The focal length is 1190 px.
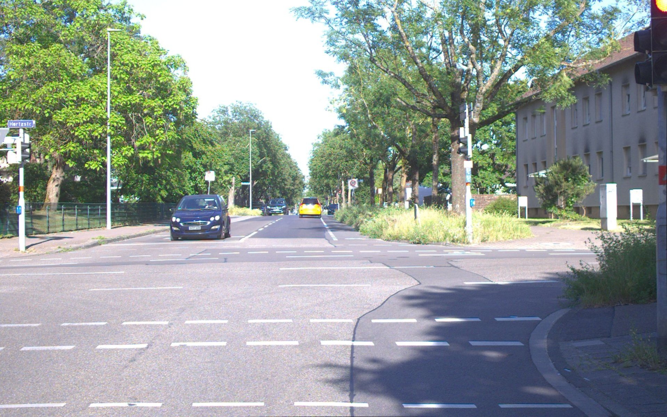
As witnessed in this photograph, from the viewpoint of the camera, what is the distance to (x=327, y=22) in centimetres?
3896

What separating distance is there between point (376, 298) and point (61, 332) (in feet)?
16.2

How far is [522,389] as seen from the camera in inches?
359

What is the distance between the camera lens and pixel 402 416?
797 cm

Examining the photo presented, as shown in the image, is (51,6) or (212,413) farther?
(51,6)

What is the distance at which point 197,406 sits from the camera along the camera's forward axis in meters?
8.27

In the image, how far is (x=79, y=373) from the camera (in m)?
9.75

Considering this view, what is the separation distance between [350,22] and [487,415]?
32.5 meters

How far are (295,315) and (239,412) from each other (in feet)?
19.4

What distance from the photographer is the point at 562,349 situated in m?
11.2

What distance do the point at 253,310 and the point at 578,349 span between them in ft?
16.0

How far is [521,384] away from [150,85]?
4733 cm

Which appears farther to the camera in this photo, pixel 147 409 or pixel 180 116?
pixel 180 116

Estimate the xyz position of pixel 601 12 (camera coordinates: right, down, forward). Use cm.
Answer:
(935, -659, 4125)

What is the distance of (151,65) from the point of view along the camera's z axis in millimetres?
53251

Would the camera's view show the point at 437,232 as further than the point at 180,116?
No

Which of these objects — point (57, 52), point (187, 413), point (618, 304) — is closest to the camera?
point (187, 413)

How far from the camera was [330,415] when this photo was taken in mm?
7964

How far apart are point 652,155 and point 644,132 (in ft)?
3.87

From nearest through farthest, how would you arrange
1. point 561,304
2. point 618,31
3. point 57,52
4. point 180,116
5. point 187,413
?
point 187,413 → point 561,304 → point 618,31 → point 57,52 → point 180,116

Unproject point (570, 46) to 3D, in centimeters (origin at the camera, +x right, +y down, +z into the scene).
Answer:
(729, -478, 3630)

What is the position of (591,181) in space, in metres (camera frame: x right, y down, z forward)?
(10.13, -0.86, 46.38)

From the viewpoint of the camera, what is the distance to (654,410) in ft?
26.6
